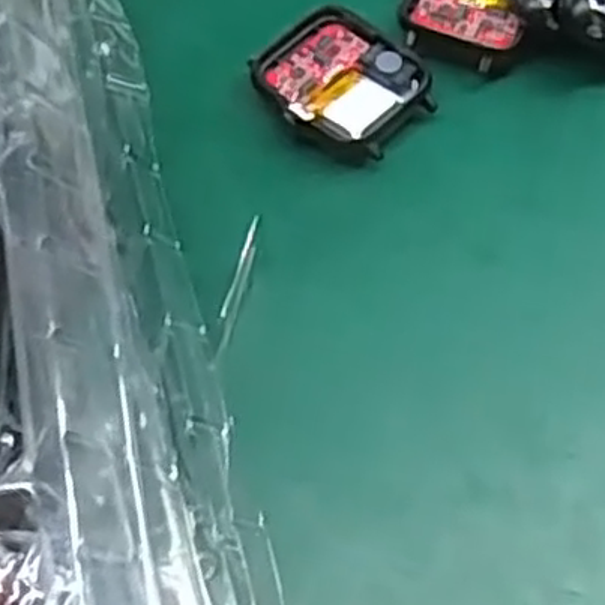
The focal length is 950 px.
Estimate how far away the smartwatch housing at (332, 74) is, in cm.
26.4
